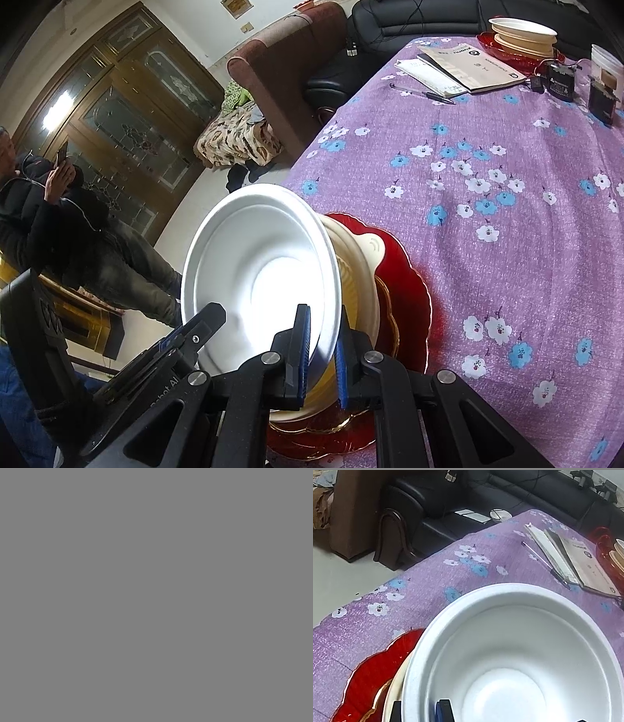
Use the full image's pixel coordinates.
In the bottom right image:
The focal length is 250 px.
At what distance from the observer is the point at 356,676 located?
5.68 inches

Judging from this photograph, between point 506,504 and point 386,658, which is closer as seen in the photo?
point 386,658

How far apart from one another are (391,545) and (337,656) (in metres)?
1.306

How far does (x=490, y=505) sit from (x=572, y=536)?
91.5 centimetres

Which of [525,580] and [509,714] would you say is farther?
[525,580]

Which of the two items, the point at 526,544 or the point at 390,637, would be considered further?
the point at 526,544

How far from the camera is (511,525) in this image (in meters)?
0.550

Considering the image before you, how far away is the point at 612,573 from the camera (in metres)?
0.539

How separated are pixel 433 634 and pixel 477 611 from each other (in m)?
0.029

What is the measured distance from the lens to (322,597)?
1165 millimetres

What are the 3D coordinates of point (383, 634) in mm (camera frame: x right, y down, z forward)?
(-78, 35, 222)

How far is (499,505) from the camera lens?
1481mm

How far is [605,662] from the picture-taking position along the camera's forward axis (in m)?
0.137

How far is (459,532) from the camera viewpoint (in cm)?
124.6

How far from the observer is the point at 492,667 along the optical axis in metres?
0.150

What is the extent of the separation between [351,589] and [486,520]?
0.867 meters

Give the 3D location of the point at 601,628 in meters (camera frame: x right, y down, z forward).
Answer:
(0.232, 0.045, 0.391)

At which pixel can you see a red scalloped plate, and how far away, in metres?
(355, 701), 0.133 metres

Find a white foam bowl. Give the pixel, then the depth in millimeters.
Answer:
(519, 685), 152 millimeters
